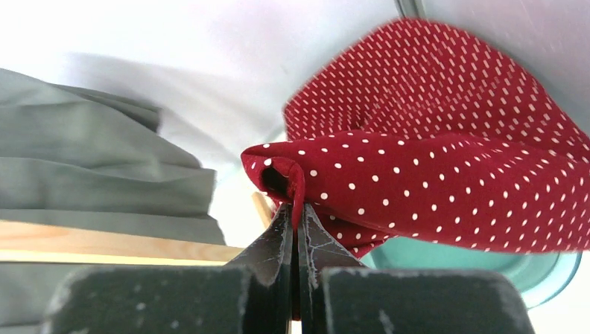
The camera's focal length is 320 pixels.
The z-distance from the camera to the skirt at (x=446, y=171) is 19 centimeters.
Between point (x=505, y=206) and point (x=51, y=136), the greater distance from the camera belongs to point (x=51, y=136).
Point (x=269, y=129) sits 62 centimeters from the camera.
The distance separating the skirt at (x=446, y=171) and point (x=51, y=136) is roughly 35 centimeters.
In this image, the depth of point (x=1, y=193) is roughly 27 centimeters.
